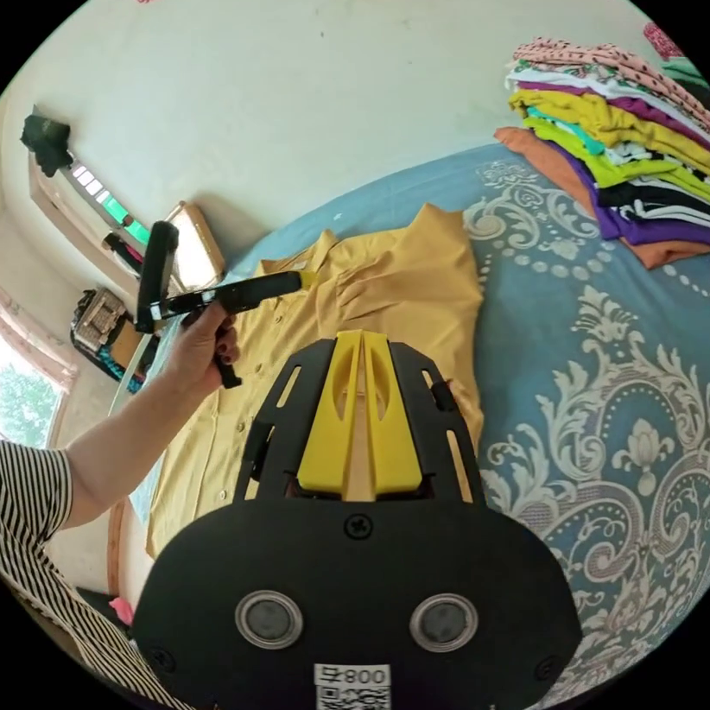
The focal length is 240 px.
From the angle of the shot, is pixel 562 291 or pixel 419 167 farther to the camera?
pixel 419 167

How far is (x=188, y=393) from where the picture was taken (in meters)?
0.215

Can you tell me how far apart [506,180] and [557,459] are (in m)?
0.467

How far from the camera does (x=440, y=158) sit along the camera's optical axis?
1.572 ft

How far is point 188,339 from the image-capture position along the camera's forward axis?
0.662 feet

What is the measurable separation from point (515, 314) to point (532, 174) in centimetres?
34.0

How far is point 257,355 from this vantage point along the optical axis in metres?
0.442

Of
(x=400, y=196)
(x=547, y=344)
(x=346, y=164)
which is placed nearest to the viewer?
(x=547, y=344)

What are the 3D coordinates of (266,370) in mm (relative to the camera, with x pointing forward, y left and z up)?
(402, 154, -29)

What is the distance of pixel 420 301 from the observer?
0.285m

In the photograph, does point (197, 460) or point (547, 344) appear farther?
point (197, 460)

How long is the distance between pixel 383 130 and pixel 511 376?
66.9 cm

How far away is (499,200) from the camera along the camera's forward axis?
1.019 ft

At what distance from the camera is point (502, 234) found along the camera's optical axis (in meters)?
0.278

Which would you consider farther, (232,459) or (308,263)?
(308,263)

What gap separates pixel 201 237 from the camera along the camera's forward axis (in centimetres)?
77.5

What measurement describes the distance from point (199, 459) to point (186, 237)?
0.916 metres

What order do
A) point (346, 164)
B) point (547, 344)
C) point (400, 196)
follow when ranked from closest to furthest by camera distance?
point (547, 344)
point (400, 196)
point (346, 164)

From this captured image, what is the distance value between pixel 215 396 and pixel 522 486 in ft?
1.695

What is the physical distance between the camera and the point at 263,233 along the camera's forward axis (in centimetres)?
84.4

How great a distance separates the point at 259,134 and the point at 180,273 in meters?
0.793

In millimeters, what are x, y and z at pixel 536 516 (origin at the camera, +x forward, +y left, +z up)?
(134, -143, -132)

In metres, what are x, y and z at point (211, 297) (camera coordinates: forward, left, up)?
(0.203, 0.138, 0.053)
